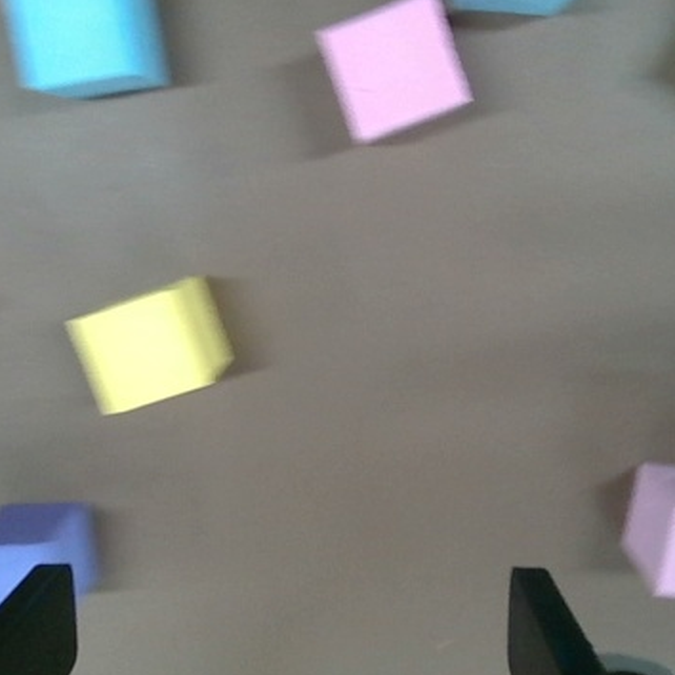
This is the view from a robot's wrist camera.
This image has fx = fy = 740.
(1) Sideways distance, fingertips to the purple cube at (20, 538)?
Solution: Left by 19 centimeters.
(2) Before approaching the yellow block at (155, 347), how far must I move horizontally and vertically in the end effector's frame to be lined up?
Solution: Left by 10 centimeters and up by 3 centimeters.
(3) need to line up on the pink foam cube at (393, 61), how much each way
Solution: Right by 4 centimeters and up by 18 centimeters.
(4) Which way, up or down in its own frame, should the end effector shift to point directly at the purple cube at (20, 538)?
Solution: Down.
